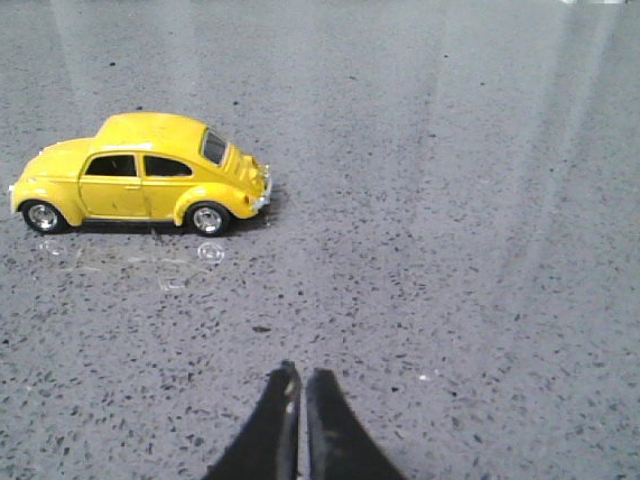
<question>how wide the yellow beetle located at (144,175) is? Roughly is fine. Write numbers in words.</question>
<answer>two inches</answer>
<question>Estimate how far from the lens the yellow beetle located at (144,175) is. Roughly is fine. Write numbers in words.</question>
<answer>nine inches</answer>
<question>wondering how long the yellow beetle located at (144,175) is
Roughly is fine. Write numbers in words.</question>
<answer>four inches</answer>
